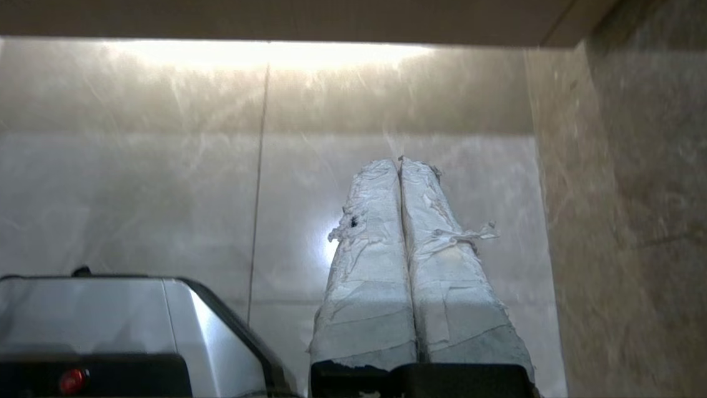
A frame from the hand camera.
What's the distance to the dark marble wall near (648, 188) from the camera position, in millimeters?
That's 507 millimeters.
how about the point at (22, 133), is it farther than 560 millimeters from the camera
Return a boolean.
true
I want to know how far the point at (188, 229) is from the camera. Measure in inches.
I'd say 29.9 inches.
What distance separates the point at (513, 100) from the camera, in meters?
It's roughly 0.845 meters from the lens.
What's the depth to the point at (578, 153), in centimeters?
About 66.0 centimeters.
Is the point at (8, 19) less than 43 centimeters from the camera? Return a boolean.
false
